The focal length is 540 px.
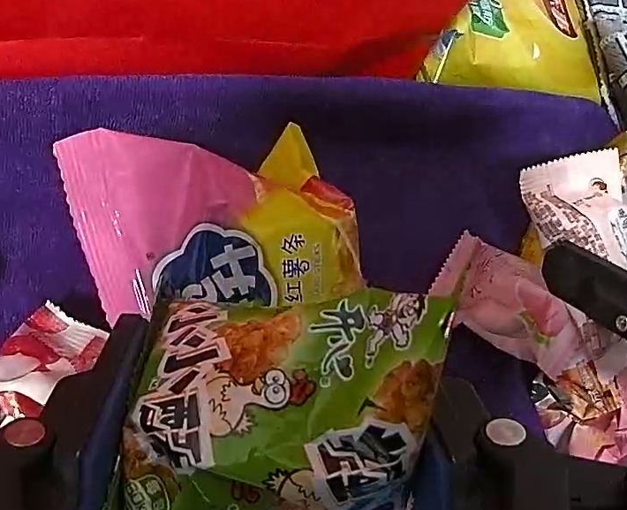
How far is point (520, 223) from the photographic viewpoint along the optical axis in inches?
9.61

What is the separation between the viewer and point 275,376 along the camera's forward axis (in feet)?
0.30

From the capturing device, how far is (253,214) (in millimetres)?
133

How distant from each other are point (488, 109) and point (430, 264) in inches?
3.07

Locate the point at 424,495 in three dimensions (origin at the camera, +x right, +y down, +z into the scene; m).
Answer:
(0.019, 0.041, 0.085)

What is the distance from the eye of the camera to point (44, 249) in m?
0.17

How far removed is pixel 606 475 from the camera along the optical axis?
74mm

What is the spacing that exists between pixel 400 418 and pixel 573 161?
136 mm

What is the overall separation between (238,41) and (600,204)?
5.47 inches

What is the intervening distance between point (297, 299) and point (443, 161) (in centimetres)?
13.6

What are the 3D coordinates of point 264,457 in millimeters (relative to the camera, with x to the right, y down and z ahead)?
(-7, 33, 83)

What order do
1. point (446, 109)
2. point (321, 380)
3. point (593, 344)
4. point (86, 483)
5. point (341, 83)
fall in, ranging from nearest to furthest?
point (86, 483) → point (321, 380) → point (593, 344) → point (341, 83) → point (446, 109)

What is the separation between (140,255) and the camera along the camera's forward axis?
133mm

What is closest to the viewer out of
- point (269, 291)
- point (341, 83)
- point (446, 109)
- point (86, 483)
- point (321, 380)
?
point (86, 483)

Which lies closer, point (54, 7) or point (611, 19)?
point (54, 7)

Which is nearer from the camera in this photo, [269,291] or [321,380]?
[321,380]

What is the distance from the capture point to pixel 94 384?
0.09 m

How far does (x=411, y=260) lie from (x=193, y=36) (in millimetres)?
120

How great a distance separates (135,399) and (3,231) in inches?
4.47

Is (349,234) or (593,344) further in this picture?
(593,344)

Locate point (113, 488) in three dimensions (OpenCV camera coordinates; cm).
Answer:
(-3.3, 4.1, 8.3)

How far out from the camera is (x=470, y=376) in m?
0.21

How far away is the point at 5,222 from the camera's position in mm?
169
